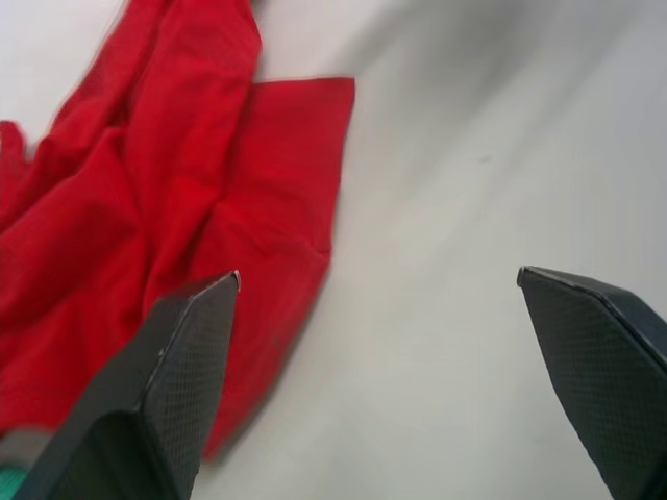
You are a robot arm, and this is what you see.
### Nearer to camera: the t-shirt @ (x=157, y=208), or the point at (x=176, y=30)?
the t-shirt @ (x=157, y=208)

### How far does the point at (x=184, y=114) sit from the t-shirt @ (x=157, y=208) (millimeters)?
roughly 68mm

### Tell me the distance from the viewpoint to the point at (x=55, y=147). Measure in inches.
roughly 10.4in

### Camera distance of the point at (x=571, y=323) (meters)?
roughly 0.079m

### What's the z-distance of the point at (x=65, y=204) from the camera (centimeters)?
roughly 22.0cm

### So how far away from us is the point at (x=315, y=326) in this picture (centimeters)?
roughly 19.4cm

